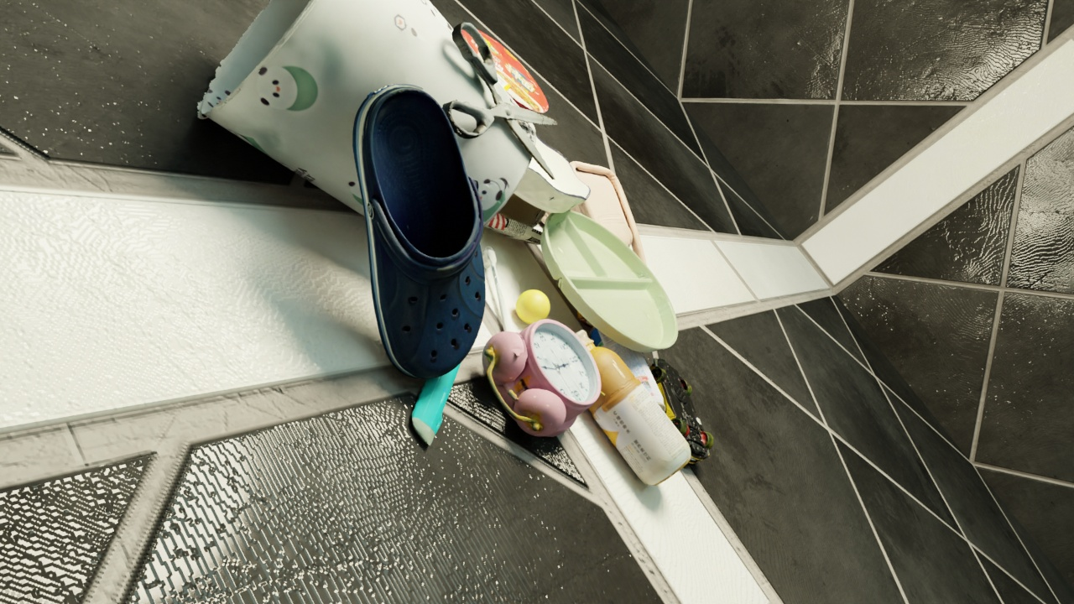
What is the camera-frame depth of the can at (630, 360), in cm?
95.9
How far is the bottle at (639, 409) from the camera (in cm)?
87.2
